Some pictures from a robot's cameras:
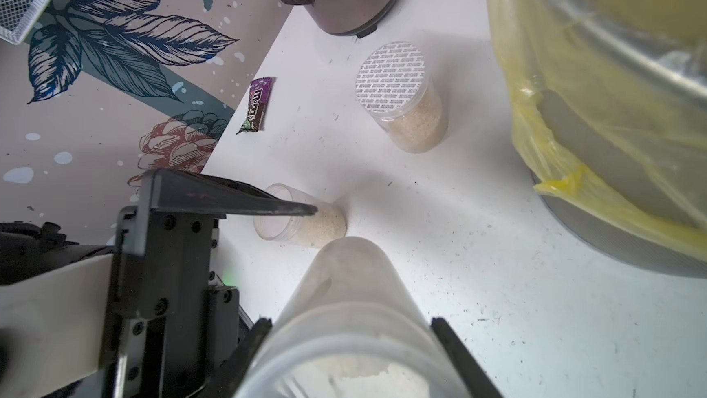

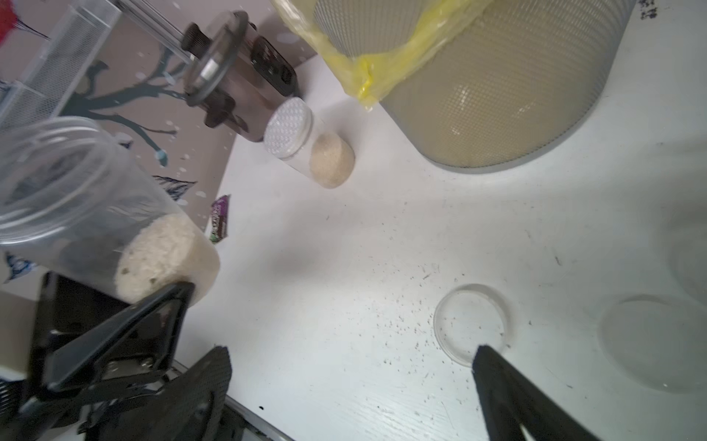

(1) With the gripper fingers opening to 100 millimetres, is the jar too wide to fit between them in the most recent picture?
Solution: No
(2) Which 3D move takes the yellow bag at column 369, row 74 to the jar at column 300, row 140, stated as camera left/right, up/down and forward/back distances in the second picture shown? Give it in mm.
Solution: 81 to the left, 1 down, 151 forward
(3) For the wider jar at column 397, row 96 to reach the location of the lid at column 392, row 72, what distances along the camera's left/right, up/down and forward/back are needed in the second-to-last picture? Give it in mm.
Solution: 4 to the left, 27 up, 12 forward
